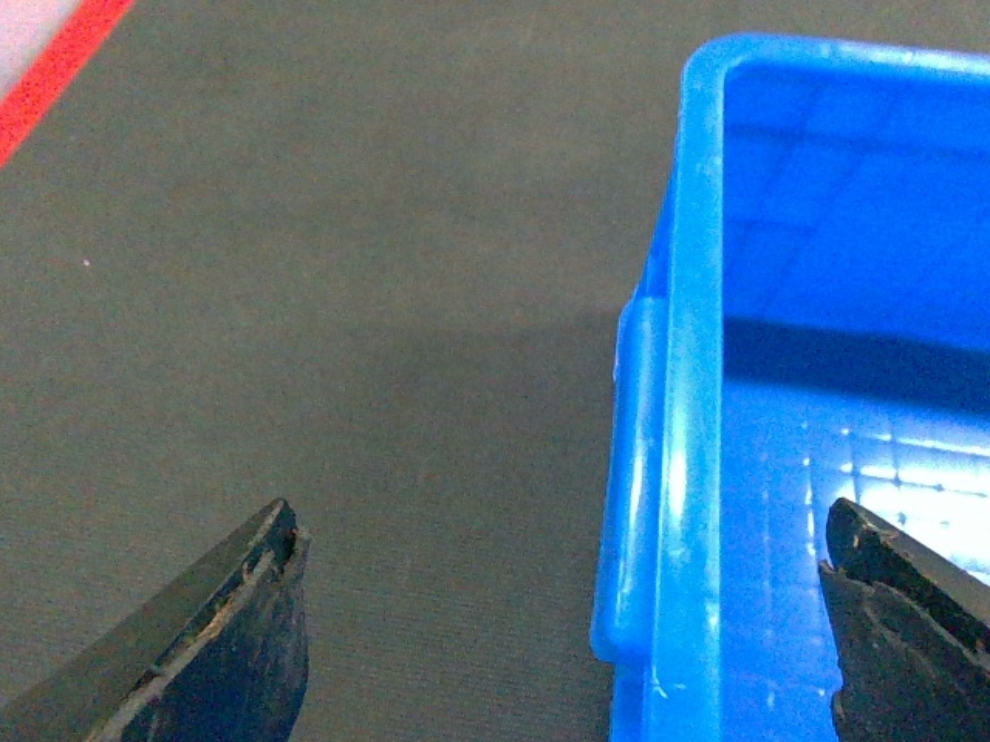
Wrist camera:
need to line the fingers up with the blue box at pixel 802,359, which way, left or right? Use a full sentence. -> To reach the blue box at pixel 802,359, the hand has to go right.
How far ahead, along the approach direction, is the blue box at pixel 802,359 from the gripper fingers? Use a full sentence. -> The remaining forward travel before the fingers are even with the blue box at pixel 802,359 is 8.9 in.
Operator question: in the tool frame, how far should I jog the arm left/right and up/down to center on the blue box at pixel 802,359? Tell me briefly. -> Go 6.1 in to the right and 3.6 in down.
